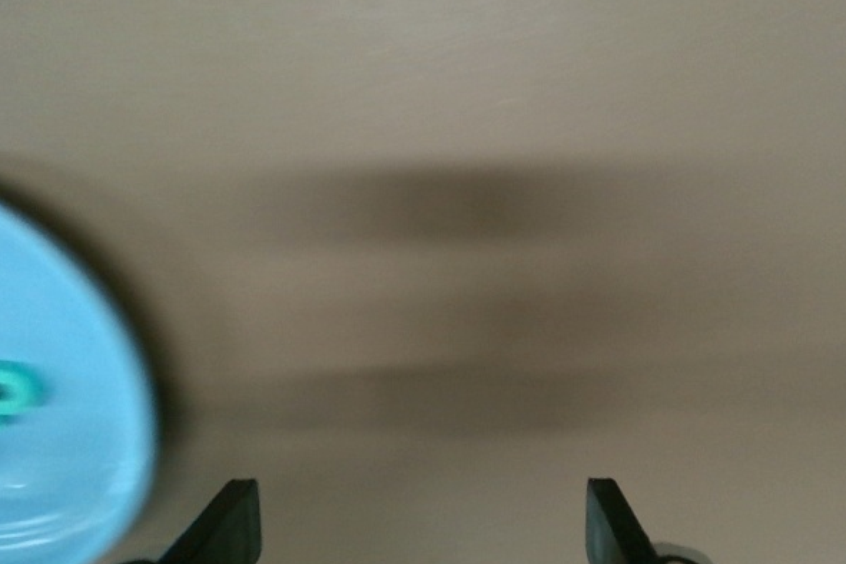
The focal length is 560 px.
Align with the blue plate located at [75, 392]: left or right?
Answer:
It's left for the blue plate.
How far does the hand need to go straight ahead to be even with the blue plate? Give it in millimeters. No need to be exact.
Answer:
72 millimetres forward.
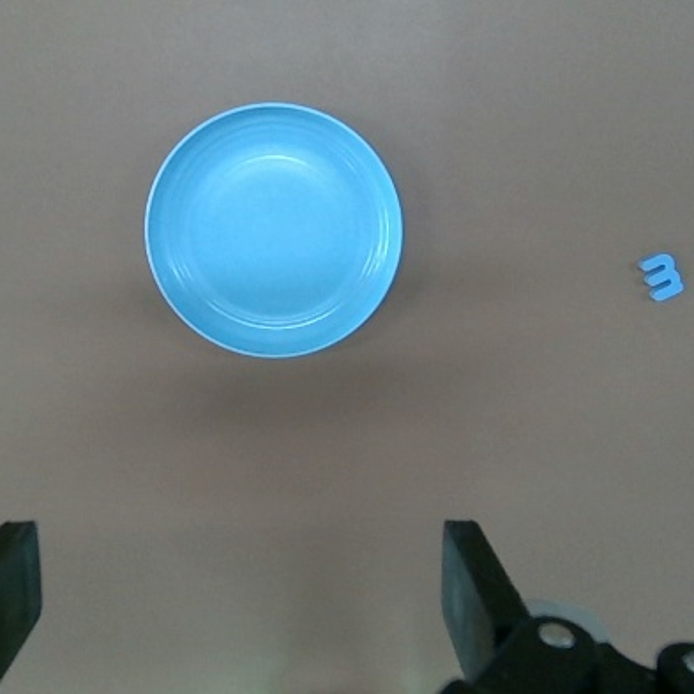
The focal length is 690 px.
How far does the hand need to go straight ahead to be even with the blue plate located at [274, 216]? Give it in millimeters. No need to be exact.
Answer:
386 millimetres forward.
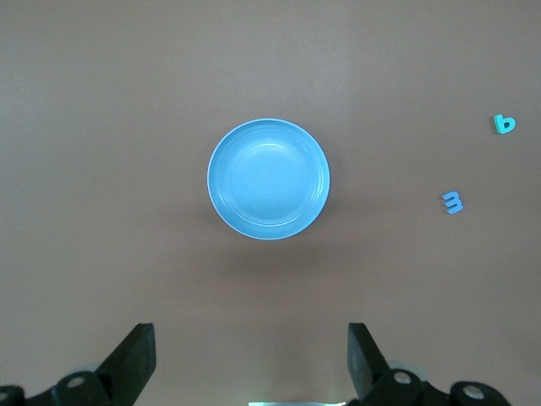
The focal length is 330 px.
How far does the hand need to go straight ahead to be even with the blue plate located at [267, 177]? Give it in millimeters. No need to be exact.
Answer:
391 millimetres forward.
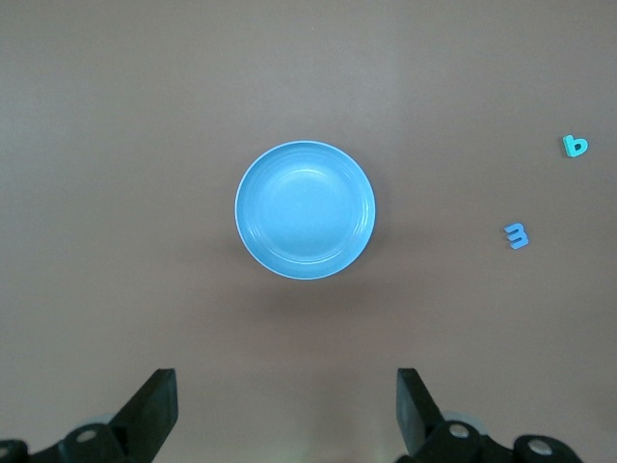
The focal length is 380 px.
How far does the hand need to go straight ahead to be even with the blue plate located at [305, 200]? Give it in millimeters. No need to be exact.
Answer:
386 millimetres forward.
